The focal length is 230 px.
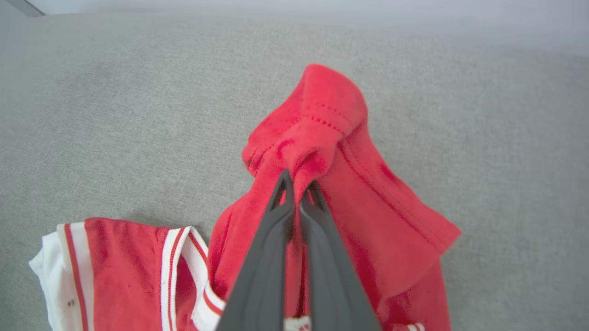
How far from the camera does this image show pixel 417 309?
0.482 feet

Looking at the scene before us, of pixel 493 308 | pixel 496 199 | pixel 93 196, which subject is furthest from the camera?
pixel 93 196

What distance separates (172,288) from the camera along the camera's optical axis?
15.7cm

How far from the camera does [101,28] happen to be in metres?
0.322

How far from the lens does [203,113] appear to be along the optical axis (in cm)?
23.1

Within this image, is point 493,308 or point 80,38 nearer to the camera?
point 493,308

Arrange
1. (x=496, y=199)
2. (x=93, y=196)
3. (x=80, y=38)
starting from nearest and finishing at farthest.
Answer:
(x=496, y=199) < (x=93, y=196) < (x=80, y=38)

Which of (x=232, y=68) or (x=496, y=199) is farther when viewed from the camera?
(x=232, y=68)

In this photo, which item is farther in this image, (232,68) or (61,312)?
(232,68)

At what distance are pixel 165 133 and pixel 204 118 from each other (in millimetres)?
43

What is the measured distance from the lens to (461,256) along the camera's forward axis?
0.162 m

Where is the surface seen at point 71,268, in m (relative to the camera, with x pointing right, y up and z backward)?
(-0.169, -0.080, -0.162)

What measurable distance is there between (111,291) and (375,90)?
0.931ft

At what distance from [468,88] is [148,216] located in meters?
0.323

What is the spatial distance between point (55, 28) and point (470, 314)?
64.3 cm

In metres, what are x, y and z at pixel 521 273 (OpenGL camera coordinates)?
(0.166, -0.081, -0.155)

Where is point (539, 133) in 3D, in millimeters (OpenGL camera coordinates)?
(215, 26, -187)

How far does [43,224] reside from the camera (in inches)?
8.58

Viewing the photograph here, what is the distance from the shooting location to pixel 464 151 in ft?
0.616

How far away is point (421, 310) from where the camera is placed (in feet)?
0.483

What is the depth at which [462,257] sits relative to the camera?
0.162 metres

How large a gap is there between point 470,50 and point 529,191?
152 millimetres

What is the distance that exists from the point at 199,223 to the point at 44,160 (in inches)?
8.46
